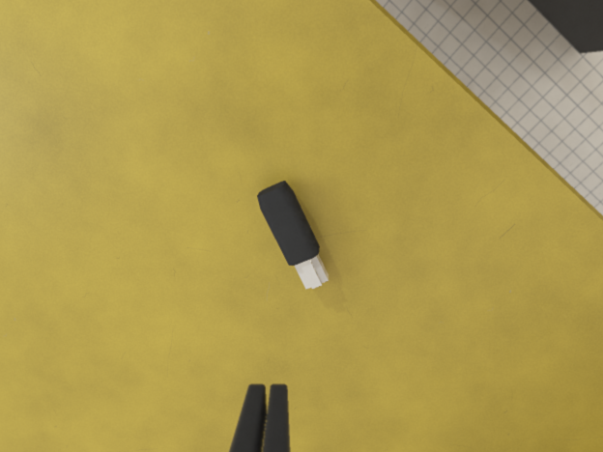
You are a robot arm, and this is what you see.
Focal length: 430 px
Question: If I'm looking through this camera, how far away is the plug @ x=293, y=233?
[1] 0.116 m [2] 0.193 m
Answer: [2]

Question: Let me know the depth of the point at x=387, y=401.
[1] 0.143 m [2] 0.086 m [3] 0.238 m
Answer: [3]

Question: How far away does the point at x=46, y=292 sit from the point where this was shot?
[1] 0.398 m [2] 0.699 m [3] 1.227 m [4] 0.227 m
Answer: [4]

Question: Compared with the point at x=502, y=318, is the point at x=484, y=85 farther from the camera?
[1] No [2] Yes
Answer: [2]

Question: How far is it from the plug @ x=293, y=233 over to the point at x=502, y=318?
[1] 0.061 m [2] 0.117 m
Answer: [2]

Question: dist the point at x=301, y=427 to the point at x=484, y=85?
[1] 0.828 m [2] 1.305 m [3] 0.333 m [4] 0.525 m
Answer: [1]

